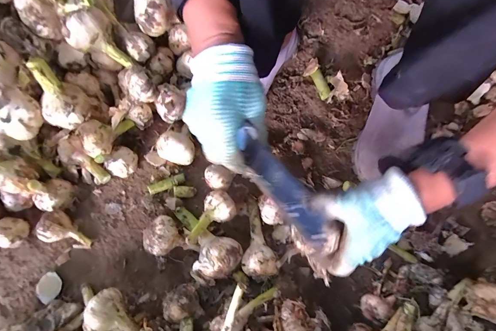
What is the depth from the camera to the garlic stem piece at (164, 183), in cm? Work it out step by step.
Edge pixels: (147, 191), (184, 177)
True size across the line of sight: about 6.2 cm
Size in the image = sqrt((184 - 147)^2 + (191 - 177)^2) = 40 px
Focal length: about 260 px
Depth = focal length * true size / size in the image = 260 * 6.2 / 40 = 40.3 cm
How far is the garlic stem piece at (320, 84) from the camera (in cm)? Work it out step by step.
Edge pixels: (314, 70), (327, 99)
True size across the line of sight: about 5.4 cm
Size in the image = sqrt((327 - 314)^2 + (99 - 70)^2) = 32 px
Depth = focal length * true size / size in the image = 260 * 5.4 / 32 = 43.9 cm
